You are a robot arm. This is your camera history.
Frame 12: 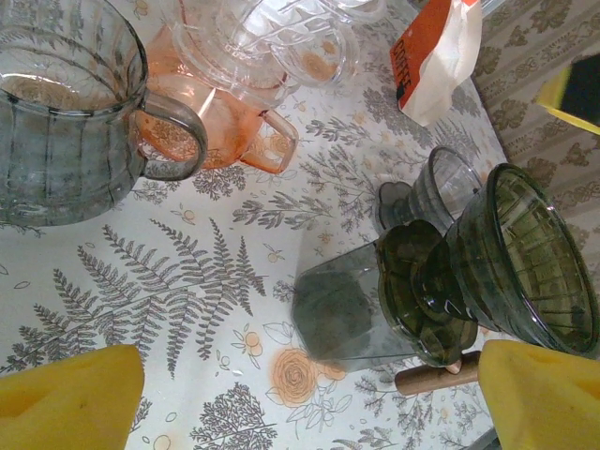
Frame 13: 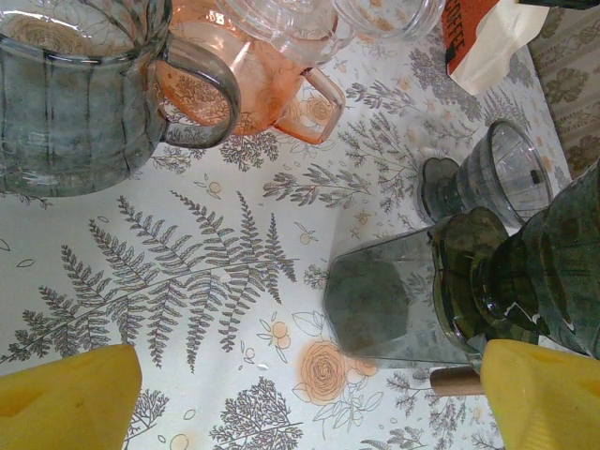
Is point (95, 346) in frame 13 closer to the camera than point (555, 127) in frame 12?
Yes.
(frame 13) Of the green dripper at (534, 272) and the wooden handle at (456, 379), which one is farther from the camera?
wooden handle
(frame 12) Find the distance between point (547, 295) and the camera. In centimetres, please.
21
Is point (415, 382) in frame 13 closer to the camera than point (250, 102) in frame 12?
No.
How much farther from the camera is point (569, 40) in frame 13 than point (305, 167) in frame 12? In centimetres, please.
33
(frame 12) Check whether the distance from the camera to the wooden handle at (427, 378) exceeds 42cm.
No.
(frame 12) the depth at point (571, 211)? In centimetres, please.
69
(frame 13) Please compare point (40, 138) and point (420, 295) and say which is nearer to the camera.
point (40, 138)
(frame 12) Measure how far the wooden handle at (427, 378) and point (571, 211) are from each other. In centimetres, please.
59
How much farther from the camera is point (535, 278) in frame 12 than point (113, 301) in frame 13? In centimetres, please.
4
